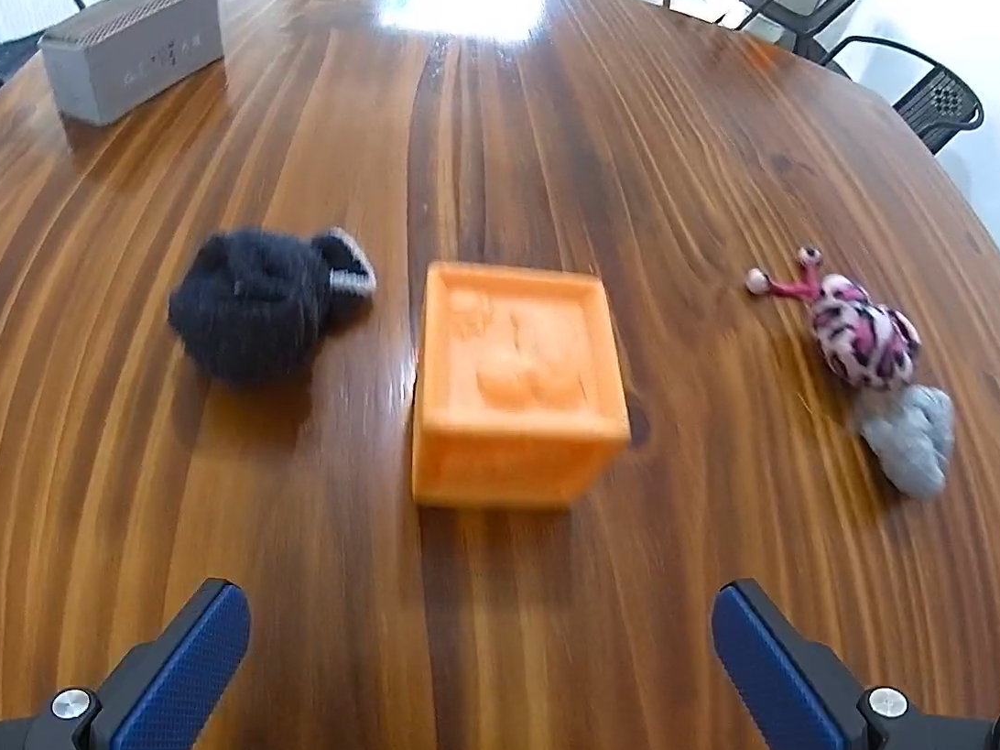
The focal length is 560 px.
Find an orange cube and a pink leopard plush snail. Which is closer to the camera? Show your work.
Orange cube: at (518, 386), depth ≈ 14.4 cm
Pink leopard plush snail: at (862, 327), depth ≈ 20.9 cm
Depths: 14.4 < 20.9
Answer: orange cube
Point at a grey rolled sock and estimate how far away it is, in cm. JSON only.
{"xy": [912, 437], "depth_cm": 19.0}
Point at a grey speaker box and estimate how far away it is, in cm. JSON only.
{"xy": [134, 48], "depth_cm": 23.1}
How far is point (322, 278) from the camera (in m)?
0.180
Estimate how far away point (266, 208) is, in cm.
23.1
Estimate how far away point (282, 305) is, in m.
0.155
